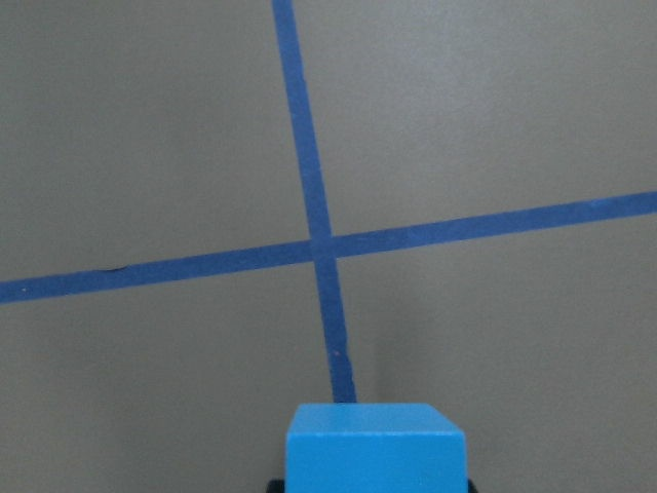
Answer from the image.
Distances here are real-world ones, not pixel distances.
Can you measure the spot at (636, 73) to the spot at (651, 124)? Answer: Approx. 2.5 centimeters
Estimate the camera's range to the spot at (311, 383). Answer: Approx. 19.4 centimeters
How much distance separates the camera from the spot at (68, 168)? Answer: Approx. 21.2 centimeters
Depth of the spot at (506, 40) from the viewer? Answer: Approx. 21.5 centimeters
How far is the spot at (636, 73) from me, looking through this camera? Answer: Approx. 21.1 centimeters
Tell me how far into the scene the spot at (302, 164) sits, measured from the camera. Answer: Approx. 20.9 centimeters
